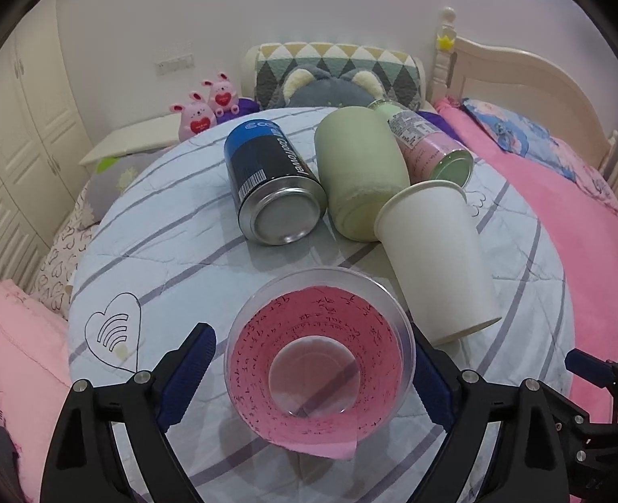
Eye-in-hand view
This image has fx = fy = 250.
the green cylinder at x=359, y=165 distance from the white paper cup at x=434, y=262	8 cm
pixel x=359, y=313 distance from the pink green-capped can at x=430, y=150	17 cm
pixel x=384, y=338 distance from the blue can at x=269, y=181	11 cm
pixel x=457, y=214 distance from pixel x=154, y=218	25 cm
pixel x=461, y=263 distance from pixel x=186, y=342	14 cm
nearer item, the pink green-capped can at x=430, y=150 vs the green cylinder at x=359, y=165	The green cylinder
